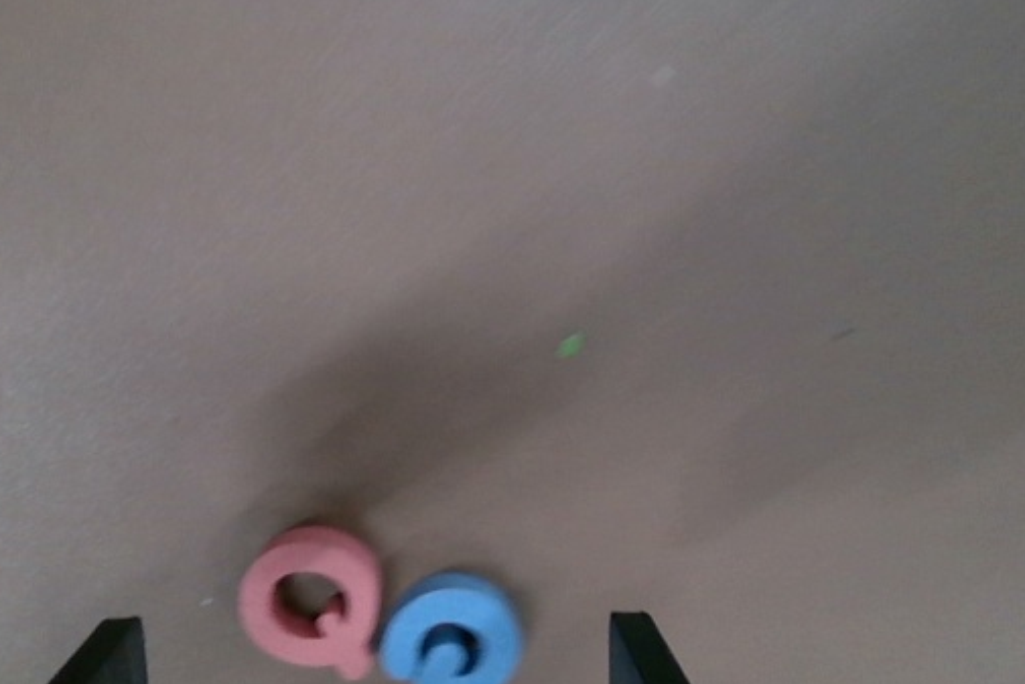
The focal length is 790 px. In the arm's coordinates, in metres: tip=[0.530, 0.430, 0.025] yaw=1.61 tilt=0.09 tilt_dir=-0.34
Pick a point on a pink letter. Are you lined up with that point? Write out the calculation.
Pink letter: pixel (335, 642)
Where the gripper would land: (384, 579)
Error right in the picture ≈ -0.013 m
Error up in the picture ≈ -0.016 m
Picture right, in the arm's axes = (cos(yaw), sin(yaw)) = (cos(1.61), sin(1.61)) = (-0.039, 0.999)
Picture up, in the arm's axes = (-sin(yaw), cos(yaw)) = (-0.999, -0.039)
Move = error right × picture right + error up × picture up = -0.013 × (-0.039, 0.999) + (-0.016) × (-0.999, -0.039) = (0.016, -0.012) m
New position = tip + move = (0.530, 0.430) + (0.016, -0.012) = (0.546, 0.418) m
Distance to move = √(0.016² + (-0.012)²) = 0.02000 m
Lined up (within 0.02 m)? 0.02000 ≥ 0.02, so no
